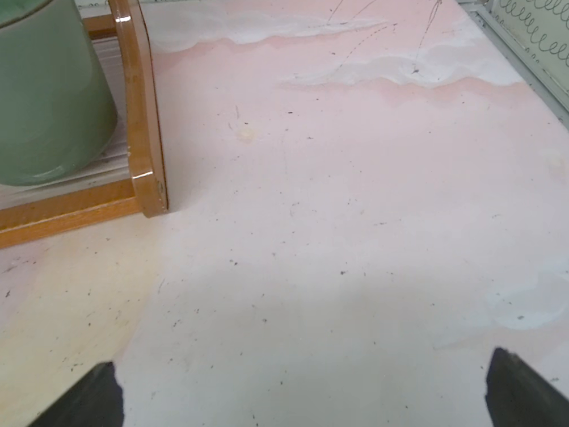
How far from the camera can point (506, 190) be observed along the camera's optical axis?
22.2cm

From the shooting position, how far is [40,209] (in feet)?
0.632

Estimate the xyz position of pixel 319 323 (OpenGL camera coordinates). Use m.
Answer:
(0.017, -0.046, -0.184)

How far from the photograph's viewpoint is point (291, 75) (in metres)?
0.286

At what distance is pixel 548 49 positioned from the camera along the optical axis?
1.153 feet

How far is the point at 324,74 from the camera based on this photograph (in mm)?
287

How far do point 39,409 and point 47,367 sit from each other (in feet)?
0.049

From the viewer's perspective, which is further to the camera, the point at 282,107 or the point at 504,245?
the point at 282,107

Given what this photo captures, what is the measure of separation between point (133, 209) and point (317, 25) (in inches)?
9.03

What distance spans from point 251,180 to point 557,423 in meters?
0.180

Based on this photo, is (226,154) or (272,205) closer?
(272,205)

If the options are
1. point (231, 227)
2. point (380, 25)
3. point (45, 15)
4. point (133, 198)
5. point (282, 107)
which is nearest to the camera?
point (45, 15)

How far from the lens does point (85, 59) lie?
187 mm

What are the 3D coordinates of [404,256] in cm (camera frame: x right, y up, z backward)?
(6.3, -2.0, -20.0)

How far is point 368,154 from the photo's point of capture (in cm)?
24.0

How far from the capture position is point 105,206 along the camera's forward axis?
0.190 meters

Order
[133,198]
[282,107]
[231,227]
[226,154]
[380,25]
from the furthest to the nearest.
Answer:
1. [380,25]
2. [282,107]
3. [226,154]
4. [231,227]
5. [133,198]

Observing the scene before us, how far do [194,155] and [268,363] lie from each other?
12.4 cm

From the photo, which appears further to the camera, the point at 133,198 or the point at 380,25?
the point at 380,25

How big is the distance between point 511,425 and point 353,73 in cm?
24.7

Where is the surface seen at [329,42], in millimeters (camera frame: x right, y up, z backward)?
(39, 137, -311)

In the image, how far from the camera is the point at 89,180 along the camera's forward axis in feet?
0.722

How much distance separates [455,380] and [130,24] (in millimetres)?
239
